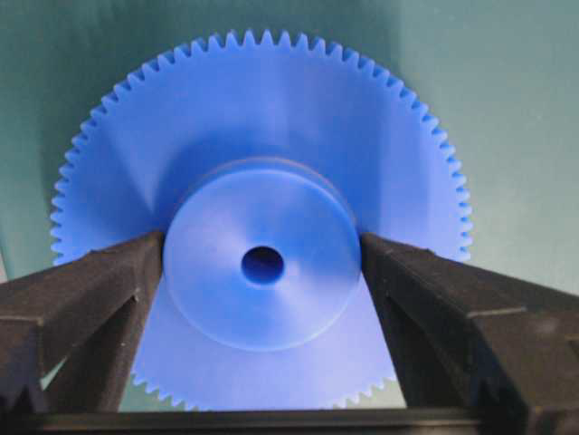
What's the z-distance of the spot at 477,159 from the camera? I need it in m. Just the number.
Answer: 0.183
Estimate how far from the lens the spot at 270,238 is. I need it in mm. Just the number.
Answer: 167
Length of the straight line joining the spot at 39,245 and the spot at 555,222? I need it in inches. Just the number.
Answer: 6.8
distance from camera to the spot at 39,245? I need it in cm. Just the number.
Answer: 19.1
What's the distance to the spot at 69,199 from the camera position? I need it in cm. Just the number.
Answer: 17.2
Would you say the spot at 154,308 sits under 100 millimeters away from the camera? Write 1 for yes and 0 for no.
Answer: 0
